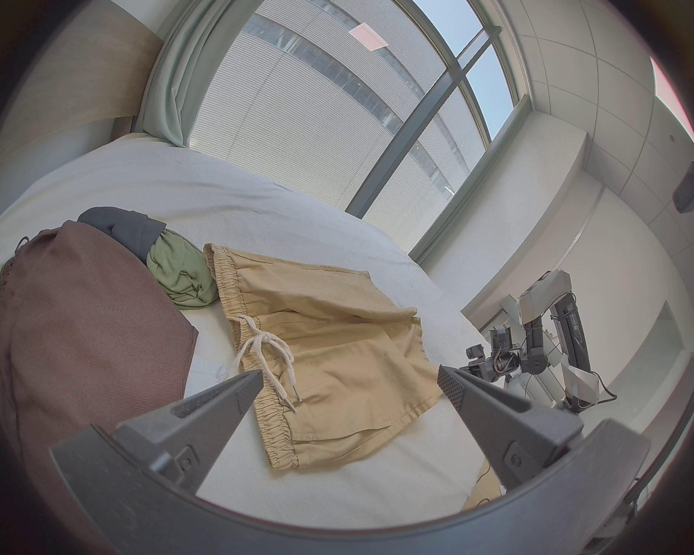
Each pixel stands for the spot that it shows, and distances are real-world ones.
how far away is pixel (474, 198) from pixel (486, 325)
approx 62.2 inches
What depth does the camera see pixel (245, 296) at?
Pixel (245, 296) sits about 9.0 inches away.
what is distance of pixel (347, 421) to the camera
I'd estimate 8.2 inches.
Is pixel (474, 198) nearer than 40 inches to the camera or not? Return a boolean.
False
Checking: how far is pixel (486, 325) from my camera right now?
Pixel (486, 325) sits about 80.7 inches away.
